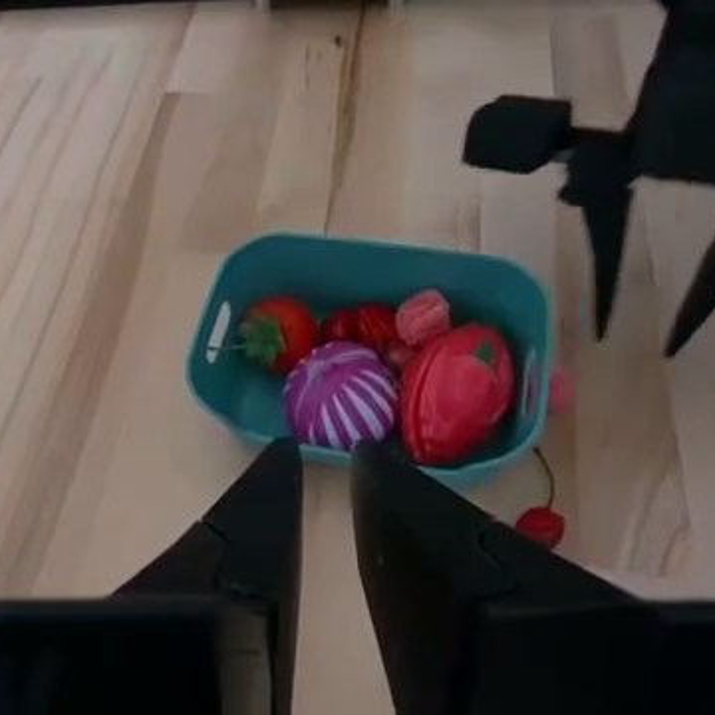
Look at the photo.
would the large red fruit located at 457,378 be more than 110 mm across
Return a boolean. false
